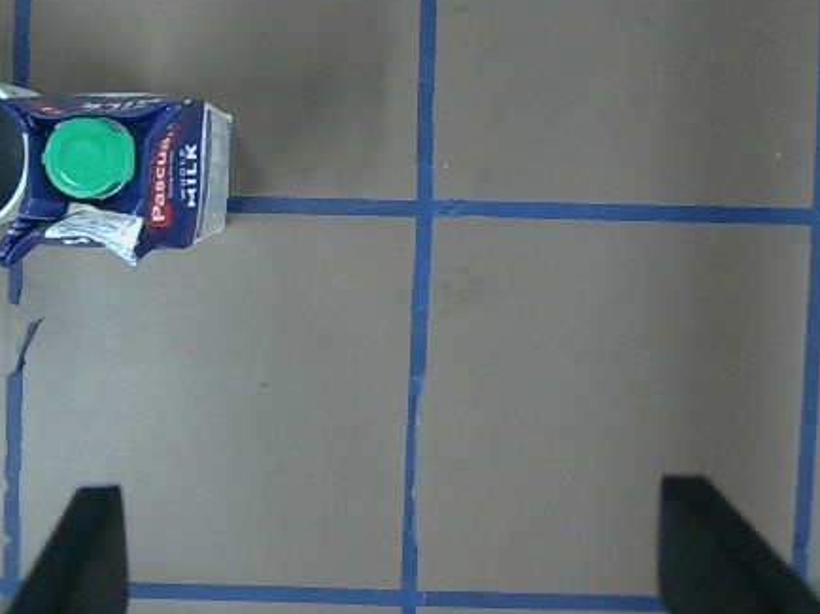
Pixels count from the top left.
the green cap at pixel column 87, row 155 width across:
3.5 centimeters.
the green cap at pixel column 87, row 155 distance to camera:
33.2 centimeters.
